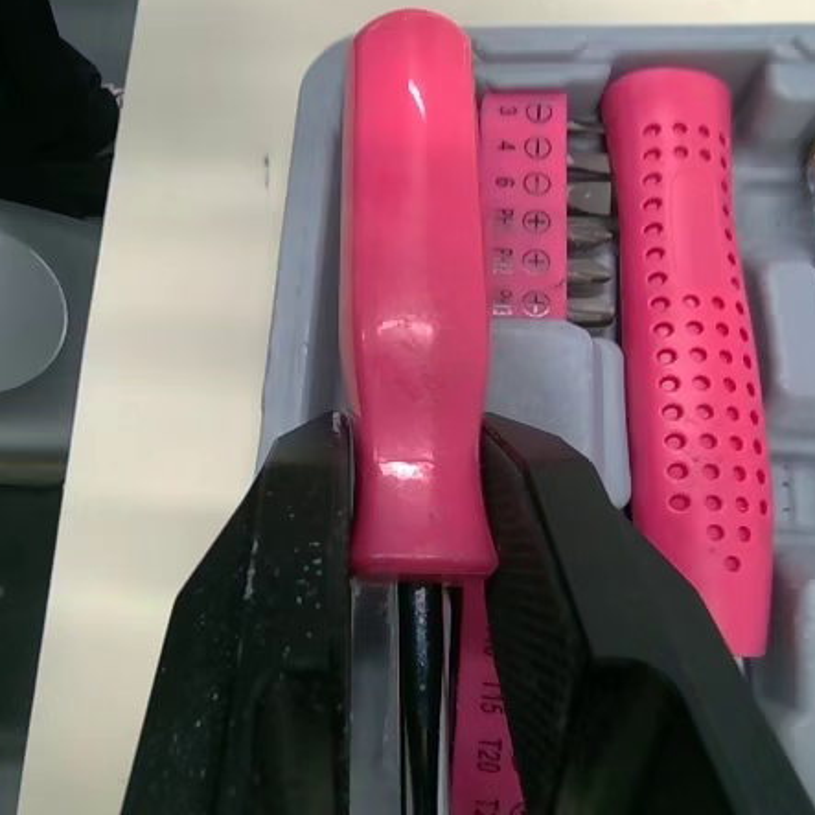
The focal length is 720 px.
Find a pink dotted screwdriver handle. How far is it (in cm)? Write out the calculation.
Position in the image: (694, 392)
Opposite edges: (627, 368), (756, 358)
Size in the image = sqrt((756 - 627)**2 + (368 - 358)**2) = 129 px
Real size ~ 2.1 cm
Distance from the camera = focal length * real size / size in the image = 720 * 2.1 / 129 = 11.7 cm
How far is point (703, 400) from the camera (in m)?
0.113
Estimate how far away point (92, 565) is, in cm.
13.5
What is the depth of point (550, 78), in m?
0.130
